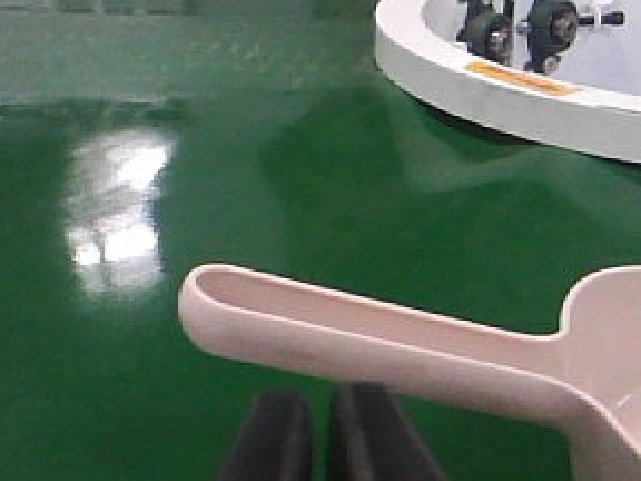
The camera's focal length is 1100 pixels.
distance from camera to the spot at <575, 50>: 116.7 cm.
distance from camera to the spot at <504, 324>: 50.7 cm.
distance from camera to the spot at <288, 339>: 31.9 cm.
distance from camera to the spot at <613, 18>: 116.1 cm.
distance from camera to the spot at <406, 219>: 61.4 cm.
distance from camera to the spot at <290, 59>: 91.0 cm.
